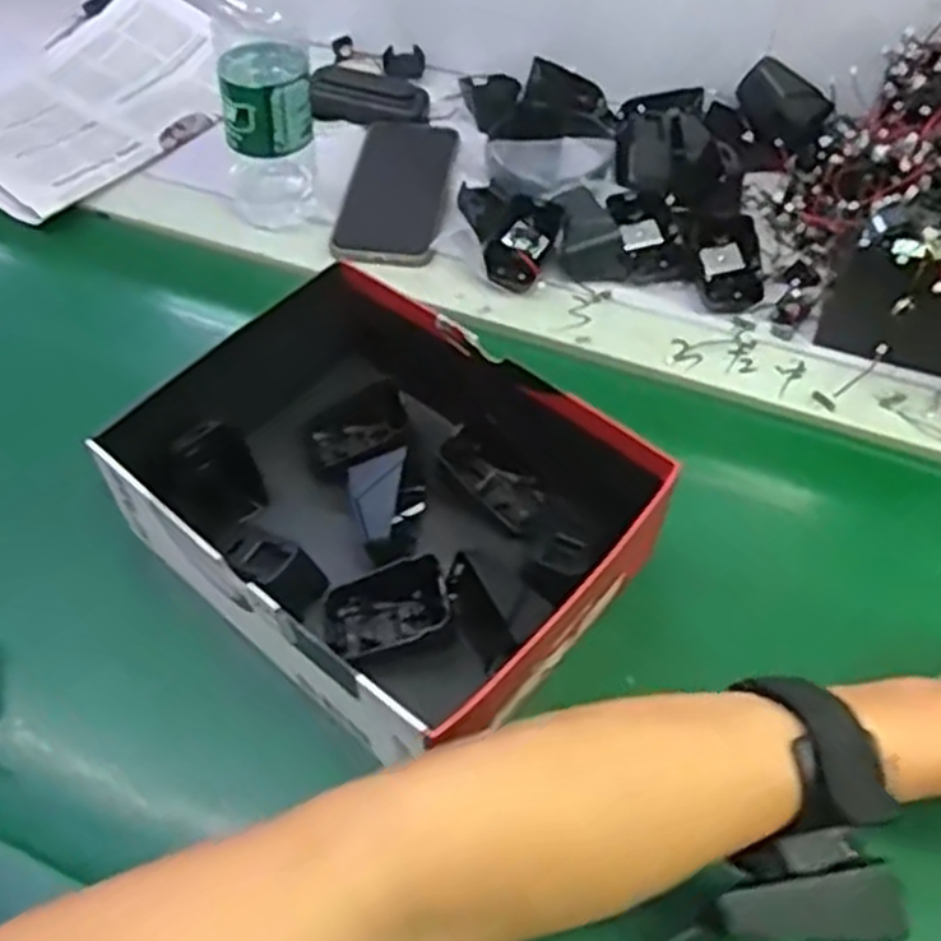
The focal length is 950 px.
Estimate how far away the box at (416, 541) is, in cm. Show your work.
Opposite edges: (225, 338), (570, 649)
True size ≈ 25.1 cm
Apparent size = sqrt((570 - 225)^2 + (649 - 338)^2) = 464 px
Distance from the camera = focal length * true size / apparent size = 950 * 25.1 / 464 = 51.4 cm
